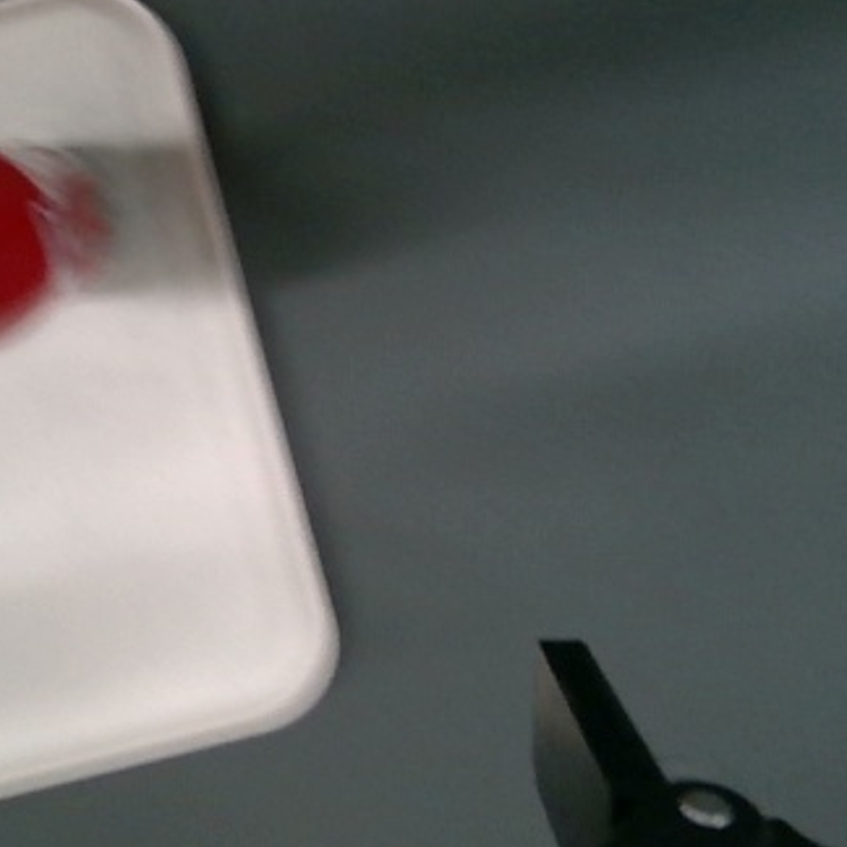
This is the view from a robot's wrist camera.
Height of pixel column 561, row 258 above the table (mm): 0
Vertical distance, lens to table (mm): 349
